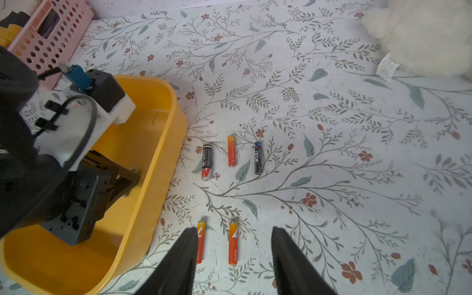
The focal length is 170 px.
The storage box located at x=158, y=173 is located 5.5 inches from the end effector's fingertips.
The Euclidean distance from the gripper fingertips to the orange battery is 4.7 inches.
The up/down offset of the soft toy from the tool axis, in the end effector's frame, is 4.3 inches up.
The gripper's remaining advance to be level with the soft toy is 6.6 inches.
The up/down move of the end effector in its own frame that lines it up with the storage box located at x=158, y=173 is 1.2 inches down.
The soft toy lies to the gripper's right.
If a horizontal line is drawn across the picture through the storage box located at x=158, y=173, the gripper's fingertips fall below it.
